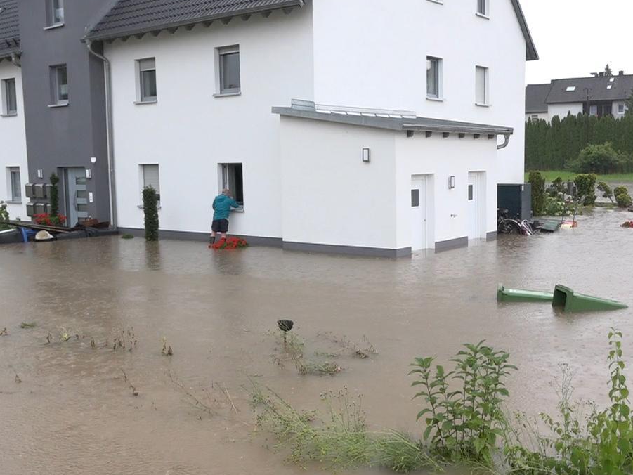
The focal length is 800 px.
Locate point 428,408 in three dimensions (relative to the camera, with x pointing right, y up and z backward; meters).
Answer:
(0.95, -1.45, -6.70)

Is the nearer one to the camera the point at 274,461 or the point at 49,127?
the point at 274,461

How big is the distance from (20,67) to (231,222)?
10747mm

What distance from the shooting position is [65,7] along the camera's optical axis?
968 inches

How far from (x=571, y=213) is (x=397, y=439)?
2373 centimetres

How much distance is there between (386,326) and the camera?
10.7 m

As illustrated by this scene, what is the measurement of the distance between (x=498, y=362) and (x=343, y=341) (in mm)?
4276

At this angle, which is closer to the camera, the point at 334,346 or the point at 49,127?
the point at 334,346

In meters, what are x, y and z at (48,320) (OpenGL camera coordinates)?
(-3.87, -1.20, -11.76)

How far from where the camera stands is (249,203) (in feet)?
68.4

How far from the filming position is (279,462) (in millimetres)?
6067

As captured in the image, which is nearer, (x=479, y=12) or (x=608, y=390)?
(x=608, y=390)

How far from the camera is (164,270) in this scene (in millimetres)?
16599

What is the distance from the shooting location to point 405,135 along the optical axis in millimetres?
17695

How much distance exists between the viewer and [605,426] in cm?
541

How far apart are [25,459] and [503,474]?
3653 millimetres

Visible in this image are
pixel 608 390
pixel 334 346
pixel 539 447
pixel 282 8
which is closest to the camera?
pixel 539 447

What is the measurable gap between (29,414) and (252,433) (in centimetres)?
220

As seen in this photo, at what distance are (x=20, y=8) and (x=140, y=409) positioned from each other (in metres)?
22.6

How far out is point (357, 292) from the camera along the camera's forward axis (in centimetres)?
1345

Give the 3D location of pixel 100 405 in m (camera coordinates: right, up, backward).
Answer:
(-2.03, -1.58, -7.61)

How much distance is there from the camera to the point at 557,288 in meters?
11.6

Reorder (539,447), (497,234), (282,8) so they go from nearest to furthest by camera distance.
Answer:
(539,447) → (282,8) → (497,234)
